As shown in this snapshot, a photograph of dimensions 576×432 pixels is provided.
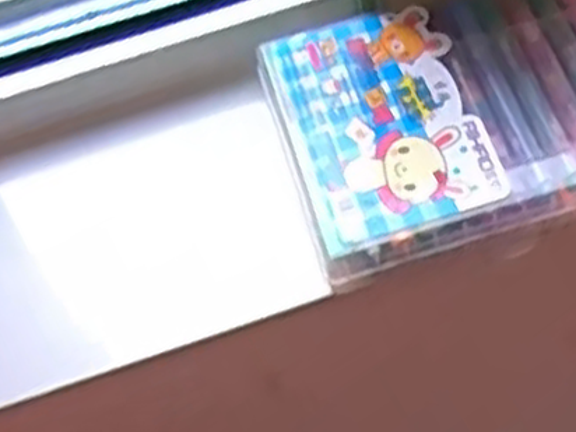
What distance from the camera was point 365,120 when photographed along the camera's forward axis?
1.448 ft

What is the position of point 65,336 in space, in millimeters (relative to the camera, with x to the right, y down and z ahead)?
(-130, 70, 592)

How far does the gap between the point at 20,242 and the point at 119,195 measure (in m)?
0.059

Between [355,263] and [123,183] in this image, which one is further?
[123,183]

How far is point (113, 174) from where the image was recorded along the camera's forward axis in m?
0.520

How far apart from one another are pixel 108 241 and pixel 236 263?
76 millimetres

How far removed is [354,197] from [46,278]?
0.219m

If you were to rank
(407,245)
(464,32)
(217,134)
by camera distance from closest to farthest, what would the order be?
(407,245) → (464,32) → (217,134)

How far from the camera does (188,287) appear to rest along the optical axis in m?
0.588

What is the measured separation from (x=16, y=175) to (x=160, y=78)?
9.0 centimetres

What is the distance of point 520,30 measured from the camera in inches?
18.11

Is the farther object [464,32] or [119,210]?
[119,210]

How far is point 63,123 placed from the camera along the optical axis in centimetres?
48.6

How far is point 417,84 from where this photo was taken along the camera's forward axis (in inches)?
17.63

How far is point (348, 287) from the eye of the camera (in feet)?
1.384

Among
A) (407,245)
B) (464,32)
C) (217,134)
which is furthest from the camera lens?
(217,134)

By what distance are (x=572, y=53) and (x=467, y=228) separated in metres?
0.104

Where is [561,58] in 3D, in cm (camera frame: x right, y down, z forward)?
(12.7, -7.3, 44.9)

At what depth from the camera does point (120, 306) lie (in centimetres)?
58.9

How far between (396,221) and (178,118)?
0.144m

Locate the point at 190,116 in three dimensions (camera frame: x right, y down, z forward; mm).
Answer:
(-49, -50, 503)

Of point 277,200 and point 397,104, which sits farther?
point 277,200

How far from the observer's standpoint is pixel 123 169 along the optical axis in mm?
520
